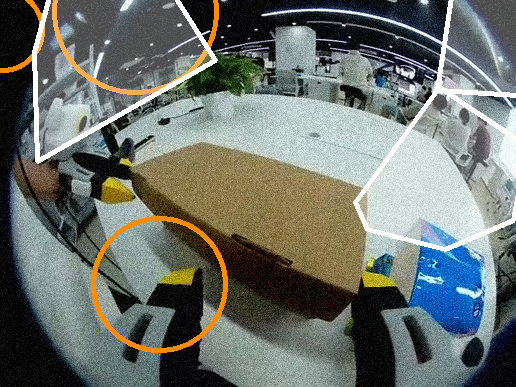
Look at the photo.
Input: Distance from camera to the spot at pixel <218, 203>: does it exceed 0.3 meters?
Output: No.
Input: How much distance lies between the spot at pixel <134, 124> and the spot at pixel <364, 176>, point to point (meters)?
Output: 1.643
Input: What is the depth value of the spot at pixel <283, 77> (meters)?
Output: 2.604
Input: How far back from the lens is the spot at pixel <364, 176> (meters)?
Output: 0.358
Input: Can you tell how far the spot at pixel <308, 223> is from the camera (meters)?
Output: 0.127
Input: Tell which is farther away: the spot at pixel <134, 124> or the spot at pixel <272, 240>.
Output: spot at pixel <134, 124>
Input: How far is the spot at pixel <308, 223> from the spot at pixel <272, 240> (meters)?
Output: 0.033
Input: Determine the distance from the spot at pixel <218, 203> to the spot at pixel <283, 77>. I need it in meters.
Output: 3.330
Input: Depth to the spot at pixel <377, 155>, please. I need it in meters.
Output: 0.432
